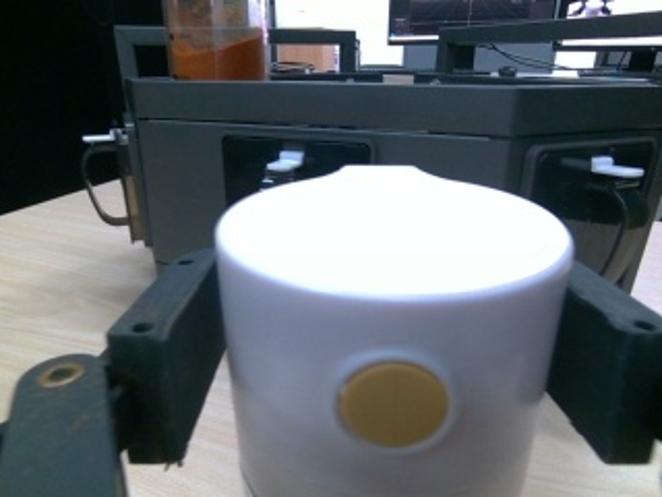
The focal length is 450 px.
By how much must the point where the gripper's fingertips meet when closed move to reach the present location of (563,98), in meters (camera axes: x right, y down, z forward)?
(0.092, -0.073, 0.081)

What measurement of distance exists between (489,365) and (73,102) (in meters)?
1.729

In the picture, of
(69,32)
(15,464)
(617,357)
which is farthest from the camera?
(69,32)

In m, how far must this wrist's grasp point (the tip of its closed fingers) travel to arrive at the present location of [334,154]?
0.127

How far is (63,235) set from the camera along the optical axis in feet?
1.463

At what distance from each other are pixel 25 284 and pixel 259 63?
0.812 feet

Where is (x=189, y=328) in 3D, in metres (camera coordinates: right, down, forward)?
(-0.024, 0.014, 0.077)

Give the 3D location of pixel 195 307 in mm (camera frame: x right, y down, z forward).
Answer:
(-24, 11, 80)

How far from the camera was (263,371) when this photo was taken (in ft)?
0.229

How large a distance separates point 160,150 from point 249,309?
0.750 ft

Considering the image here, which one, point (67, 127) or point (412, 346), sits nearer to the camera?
point (412, 346)

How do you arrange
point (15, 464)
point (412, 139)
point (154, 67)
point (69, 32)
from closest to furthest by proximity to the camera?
point (15, 464) → point (412, 139) → point (154, 67) → point (69, 32)

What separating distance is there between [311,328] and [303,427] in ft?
0.058

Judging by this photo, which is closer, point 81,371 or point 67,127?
point 81,371

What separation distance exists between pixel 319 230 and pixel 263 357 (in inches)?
0.87

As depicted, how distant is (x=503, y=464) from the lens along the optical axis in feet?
0.244

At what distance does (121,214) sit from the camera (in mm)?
517

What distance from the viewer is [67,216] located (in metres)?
0.500

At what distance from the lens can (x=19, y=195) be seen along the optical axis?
4.482 feet

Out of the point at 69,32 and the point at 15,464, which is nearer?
the point at 15,464

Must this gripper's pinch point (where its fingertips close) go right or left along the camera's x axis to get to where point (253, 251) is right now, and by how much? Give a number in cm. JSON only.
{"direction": "left", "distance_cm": 2.0}

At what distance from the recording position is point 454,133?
201 millimetres

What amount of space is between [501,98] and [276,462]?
0.551 feet

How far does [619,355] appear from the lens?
6.9cm

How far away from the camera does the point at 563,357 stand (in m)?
0.083

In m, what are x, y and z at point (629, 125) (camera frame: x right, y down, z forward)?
(0.145, -0.060, 0.217)

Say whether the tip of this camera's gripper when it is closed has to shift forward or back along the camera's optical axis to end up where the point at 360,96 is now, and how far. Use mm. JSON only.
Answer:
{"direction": "forward", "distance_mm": 102}
